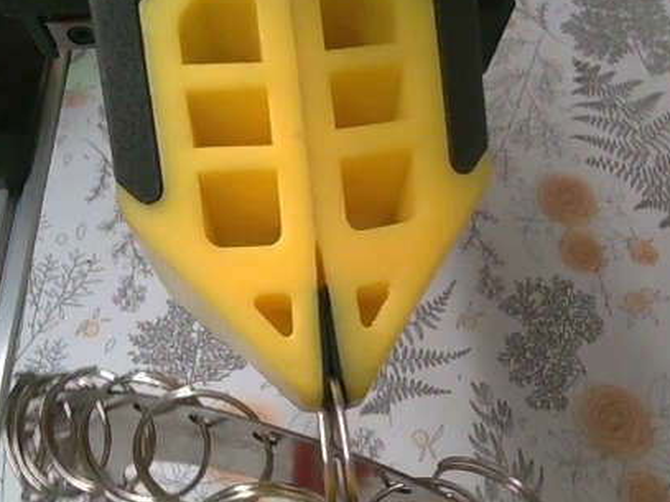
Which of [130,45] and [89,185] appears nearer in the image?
[130,45]

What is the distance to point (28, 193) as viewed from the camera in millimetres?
389

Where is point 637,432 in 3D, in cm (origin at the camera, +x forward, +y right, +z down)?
(32.5, 15.9, 9.5)

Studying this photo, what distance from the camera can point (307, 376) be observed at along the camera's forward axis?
0.087m

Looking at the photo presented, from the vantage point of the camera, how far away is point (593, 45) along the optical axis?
0.497 metres

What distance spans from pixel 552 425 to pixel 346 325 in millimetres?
273

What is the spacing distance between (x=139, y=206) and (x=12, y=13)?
0.195 feet

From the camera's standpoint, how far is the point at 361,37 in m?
0.096

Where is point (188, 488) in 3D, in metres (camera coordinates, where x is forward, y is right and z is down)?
(0.280, -0.065, 0.105)

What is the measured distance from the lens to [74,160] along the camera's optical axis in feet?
1.322

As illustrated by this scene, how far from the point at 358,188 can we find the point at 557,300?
302 mm

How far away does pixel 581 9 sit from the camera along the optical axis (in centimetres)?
52.1

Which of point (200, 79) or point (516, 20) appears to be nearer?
point (200, 79)

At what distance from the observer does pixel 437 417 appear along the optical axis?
32.4 cm

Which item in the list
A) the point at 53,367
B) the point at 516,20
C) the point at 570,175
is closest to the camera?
the point at 53,367

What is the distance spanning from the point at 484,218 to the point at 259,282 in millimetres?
327

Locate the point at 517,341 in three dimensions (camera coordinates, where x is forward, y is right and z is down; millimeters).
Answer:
(351, 101, 50)

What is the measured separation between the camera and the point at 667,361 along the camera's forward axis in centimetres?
34.9

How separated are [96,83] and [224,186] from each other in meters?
0.393

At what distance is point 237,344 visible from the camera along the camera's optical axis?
0.307 ft

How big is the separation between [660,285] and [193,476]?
0.940ft

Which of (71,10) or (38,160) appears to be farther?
(38,160)

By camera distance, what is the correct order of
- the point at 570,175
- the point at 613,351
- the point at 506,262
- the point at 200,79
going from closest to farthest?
the point at 200,79 < the point at 613,351 < the point at 506,262 < the point at 570,175
